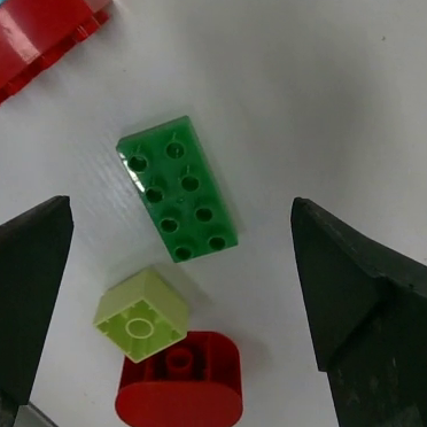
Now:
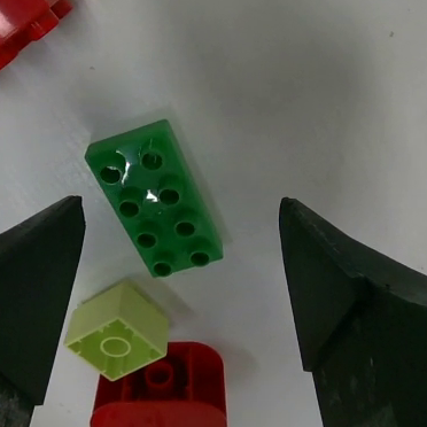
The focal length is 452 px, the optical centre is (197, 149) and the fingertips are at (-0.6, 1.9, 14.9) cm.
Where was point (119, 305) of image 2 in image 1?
[144, 287]
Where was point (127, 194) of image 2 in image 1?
[153, 182]
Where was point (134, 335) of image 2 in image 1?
[157, 316]
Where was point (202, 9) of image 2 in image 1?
[218, 19]
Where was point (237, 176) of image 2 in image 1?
[250, 168]
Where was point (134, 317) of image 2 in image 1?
[157, 299]
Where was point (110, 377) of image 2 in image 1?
[134, 358]
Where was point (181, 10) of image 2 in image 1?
[200, 20]
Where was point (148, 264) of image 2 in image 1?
[170, 249]
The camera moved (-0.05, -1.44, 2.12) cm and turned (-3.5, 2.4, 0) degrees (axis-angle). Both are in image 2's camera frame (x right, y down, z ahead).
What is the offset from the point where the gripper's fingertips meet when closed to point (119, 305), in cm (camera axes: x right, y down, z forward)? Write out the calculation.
Same point in image 1: (144, 287)
Lens distortion: small
Corrected for the turn = (144, 287) rotated by (3.5, -2.4, 0) degrees = (126, 258)
Disparity in y = 258 - 305 = -47 px
Pixels from centre = 258 - 149 = 109 px
Depth = (focal length * move down - pixels from centre * move ahead) / disparity = (452 * (-1.44) - 109 * 2.12) / (-47) = (-650.88 - 231.08) / (-47) = -881.96 / (-47) = 18.8 cm
Right of the camera = (x - centre x) * depth / focal length = (119 - 197) * 18.8 / 452 = -3.2 cm
Down from the camera = (y - centre y) * depth / focal length = (305 - 149) * 18.8 / 452 = 6.5 cm
Offset = (right, down, depth) - fingertips = (-3.2, 6.5, 18.8) - (-0.6, 1.9, 14.9) = (-2.6, 4.6, 3.9) cm
Between the fingers? no
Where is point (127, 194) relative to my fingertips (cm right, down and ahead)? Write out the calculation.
Same point in image 1: (153, 182)
Lens distortion: small
Corrected for the turn = (153, 182) rotated by (3.5, -2.4, 0) degrees = (134, 154)
Disparity in y = 154 - 194 = -40 px
Pixels from centre = 154 - 149 = 5 px
Depth = (focal length * move down - pixels from centre * move ahead) / disparity = (452 * (-1.44) - 5 * 2.12) / (-40) = (-650.88 - 10.6) / (-40) = -661.48 / (-40) = 16.5 cm
Right of the camera = (x - centre x) * depth / focal length = (127 - 197) * 16.5 / 452 = -2.6 cm
Down from the camera = (y - centre y) * depth / focal length = (194 - 149) * 16.5 / 452 = 1.6 cm
Offset = (right, down, depth) - fingertips = (-2.6, 1.6, 16.5) - (-0.6, 1.9, 14.9) = (-2.0, -0.3, 1.6) cm
Between the fingers? maybe
